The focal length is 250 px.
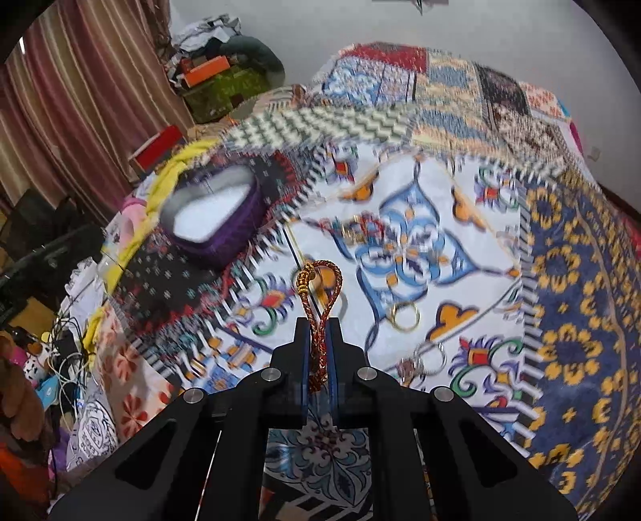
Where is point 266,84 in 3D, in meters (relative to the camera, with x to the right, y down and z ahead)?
(-0.323, -1.275, 1.391)

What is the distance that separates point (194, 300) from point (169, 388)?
2.76 inches

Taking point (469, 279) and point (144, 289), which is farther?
point (144, 289)

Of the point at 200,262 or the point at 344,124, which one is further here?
the point at 344,124

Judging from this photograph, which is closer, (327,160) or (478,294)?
(478,294)

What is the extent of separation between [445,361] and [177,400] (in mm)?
133

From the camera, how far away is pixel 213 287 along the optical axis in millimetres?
179

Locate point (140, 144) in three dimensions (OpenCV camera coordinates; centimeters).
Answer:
(-119.4, -83.7, 125.7)

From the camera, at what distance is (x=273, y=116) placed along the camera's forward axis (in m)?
0.326

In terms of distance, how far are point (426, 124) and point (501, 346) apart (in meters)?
0.248

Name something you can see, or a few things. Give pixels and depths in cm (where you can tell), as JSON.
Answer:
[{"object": "gold ring", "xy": [405, 317]}, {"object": "red-and-gold braided bracelet", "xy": [325, 277]}, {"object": "tin", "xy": [224, 237], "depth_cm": 17.6}]

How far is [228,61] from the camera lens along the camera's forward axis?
1.051 m

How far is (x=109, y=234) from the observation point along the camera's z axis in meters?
0.695

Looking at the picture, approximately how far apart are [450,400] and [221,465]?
0.068 metres

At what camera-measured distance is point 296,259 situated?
0.180m

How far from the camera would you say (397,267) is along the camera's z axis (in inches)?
6.42

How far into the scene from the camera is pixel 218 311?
0.542 ft

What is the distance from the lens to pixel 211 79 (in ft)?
3.561
